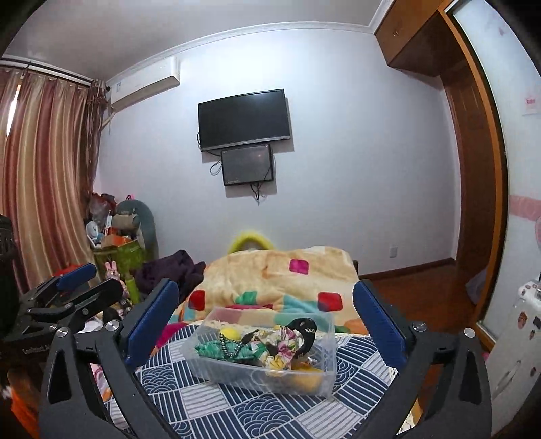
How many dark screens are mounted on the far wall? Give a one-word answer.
Two
Distance from the dark television @ (245, 120) to the spot @ (267, 351)? (Unit: feet) Format: JSON
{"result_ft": 5.1}
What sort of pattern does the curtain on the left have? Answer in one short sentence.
The curtain has vertical stripes.
How far is the dark television @ (245, 120) from me, looking through this camera? (Unit: feet) Format: JSON
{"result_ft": 4.8}
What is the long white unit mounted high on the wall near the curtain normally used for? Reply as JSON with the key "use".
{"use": "cooling the air in a room"}
